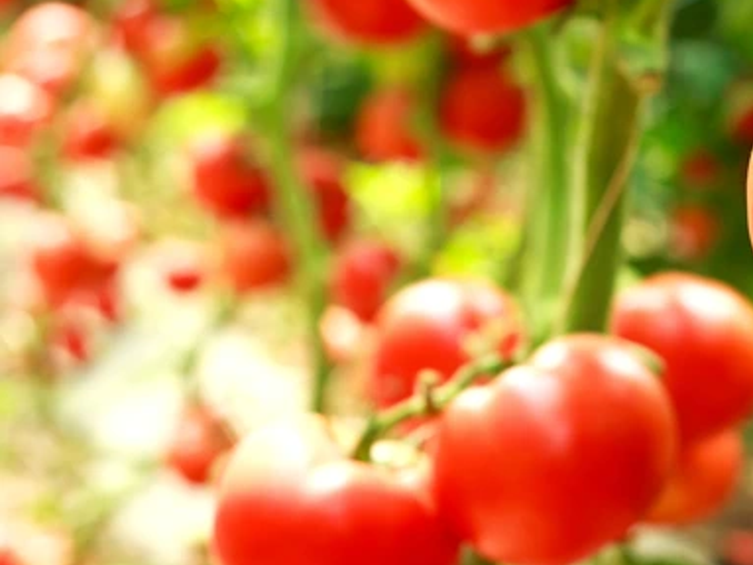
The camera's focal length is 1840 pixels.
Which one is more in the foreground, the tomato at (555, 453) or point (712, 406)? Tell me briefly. The tomato at (555, 453) is closest.
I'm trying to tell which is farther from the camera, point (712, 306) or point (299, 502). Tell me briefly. It's point (712, 306).
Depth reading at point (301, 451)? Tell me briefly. Estimated at 64.4 centimetres.
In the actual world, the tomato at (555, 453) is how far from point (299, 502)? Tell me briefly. Close to 9.2 centimetres.
